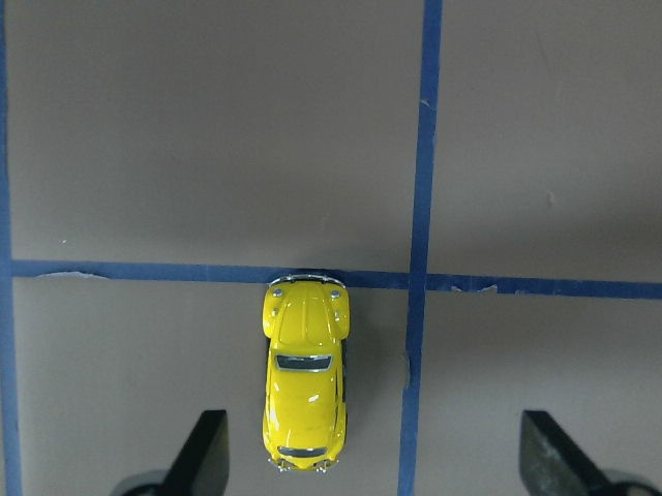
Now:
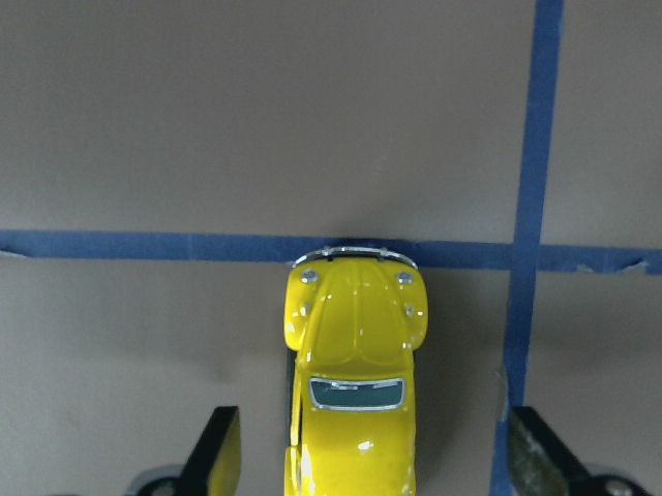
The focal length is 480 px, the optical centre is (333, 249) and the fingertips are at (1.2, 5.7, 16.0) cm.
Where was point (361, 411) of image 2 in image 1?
[305, 373]
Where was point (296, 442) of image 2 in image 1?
[268, 393]
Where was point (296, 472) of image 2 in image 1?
[268, 411]
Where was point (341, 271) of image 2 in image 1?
[297, 289]
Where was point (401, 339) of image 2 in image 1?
[331, 331]
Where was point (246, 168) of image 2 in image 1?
[241, 225]
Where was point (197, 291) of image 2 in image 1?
[210, 301]
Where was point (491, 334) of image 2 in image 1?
[398, 330]
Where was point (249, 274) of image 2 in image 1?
[243, 290]
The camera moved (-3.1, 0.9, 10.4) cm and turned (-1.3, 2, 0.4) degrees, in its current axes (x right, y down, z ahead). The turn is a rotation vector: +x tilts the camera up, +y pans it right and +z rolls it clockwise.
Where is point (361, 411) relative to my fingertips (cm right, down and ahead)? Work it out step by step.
In image 1: (305, 373)
Lens distortion: small
Without the rotation = (305, 373) rotated by (1.3, -2, -0.4) degrees = (289, 362)
Disparity in x = 289 - 361 = -72 px
Pixels from centre = 289 - 333 = -44 px
Depth = (focal length * move right - pixels from centre * move ahead) / disparity = (480 * (-3.1) - (-44) * 10.4) / (-72) = (-1488 - (-457.6)) / (-72) = -1030.4 / (-72) = 14.3 cm
Right of the camera = (x - centre x) * depth / focal length = (361 - 333) * 14.3 / 480 = 0.8 cm
Down from the camera = (y - centre y) * depth / focal length = (411 - 249) * 14.3 / 480 = 4.8 cm
From the fingertips = (right, down, depth) - fingertips = (0.8, 4.8, 14.3) - (1.2, 5.7, 16.0) = (-0.4, -0.9, -1.7) cm
Between the fingers? maybe
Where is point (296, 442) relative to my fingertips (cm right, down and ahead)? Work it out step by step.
In image 1: (268, 393)
Lens distortion: small
Without the rotation = (268, 393) rotated by (1.3, -2, -0.4) degrees = (252, 382)
Disparity in y = 382 - 442 = -60 px
Pixels from centre = 382 - 249 = 133 px
Depth = (focal length * move down - pixels from centre * move ahead) / disparity = (480 * 0.9 - 133 * 10.4) / (-60) = (432 - 1383.2) / (-60) = -951.2 / (-60) = 15.9 cm
Right of the camera = (x - centre x) * depth / focal length = (296 - 333) * 15.9 / 480 = -1.2 cm
Down from the camera = (y - centre y) * depth / focal length = (442 - 249) * 15.9 / 480 = 6.4 cm
From the fingertips = (right, down, depth) - fingertips = (-1.2, 6.4, 15.9) - (1.2, 5.7, 16.0) = (-2.4, 0.7, -0.1) cm
Between the fingers? maybe
